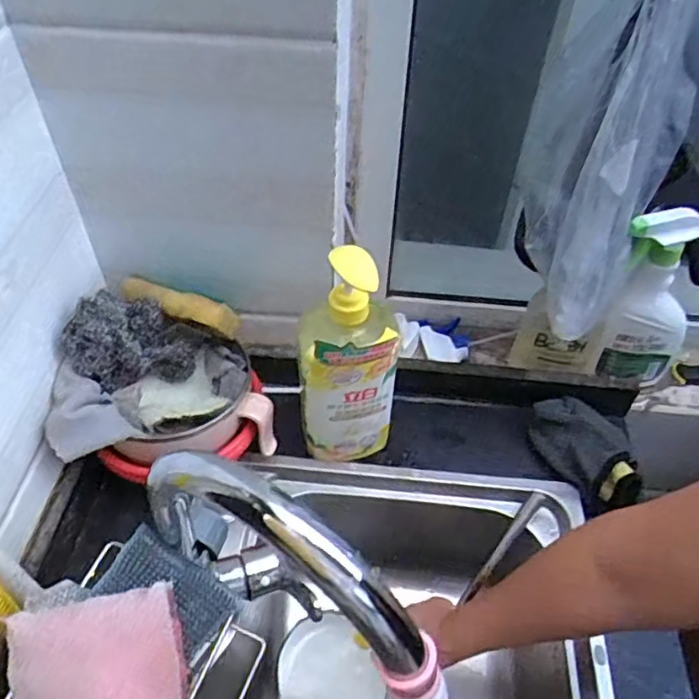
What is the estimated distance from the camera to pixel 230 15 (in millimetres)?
438

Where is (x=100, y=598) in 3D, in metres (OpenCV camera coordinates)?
(-0.163, 0.163, 0.397)

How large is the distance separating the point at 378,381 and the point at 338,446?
11.4cm

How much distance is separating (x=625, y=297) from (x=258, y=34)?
453 mm

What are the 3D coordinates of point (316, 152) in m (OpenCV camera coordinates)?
(-0.029, -0.168, 0.519)

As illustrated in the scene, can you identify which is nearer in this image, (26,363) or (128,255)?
(26,363)

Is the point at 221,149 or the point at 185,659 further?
the point at 221,149

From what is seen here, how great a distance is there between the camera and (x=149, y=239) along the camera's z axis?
0.609 meters

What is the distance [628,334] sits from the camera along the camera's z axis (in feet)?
2.245

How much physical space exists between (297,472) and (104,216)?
12.90 inches

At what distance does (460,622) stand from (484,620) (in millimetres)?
32

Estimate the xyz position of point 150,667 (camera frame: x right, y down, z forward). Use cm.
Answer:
(-12.4, 19.9, 37.8)

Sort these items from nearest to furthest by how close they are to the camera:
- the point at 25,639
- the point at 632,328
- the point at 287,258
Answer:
the point at 25,639 → the point at 287,258 → the point at 632,328

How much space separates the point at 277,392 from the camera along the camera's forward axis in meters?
0.729

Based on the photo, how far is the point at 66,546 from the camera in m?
0.617

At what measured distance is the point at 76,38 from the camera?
18.22 inches

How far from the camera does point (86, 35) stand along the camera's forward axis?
462 mm

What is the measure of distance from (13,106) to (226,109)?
0.165m

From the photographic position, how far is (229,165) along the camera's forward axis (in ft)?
1.759

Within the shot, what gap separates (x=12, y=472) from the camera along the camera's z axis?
515mm

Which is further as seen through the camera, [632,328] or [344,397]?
[632,328]

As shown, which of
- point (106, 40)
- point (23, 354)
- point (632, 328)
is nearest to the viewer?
point (106, 40)

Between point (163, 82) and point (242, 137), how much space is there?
2.86 inches
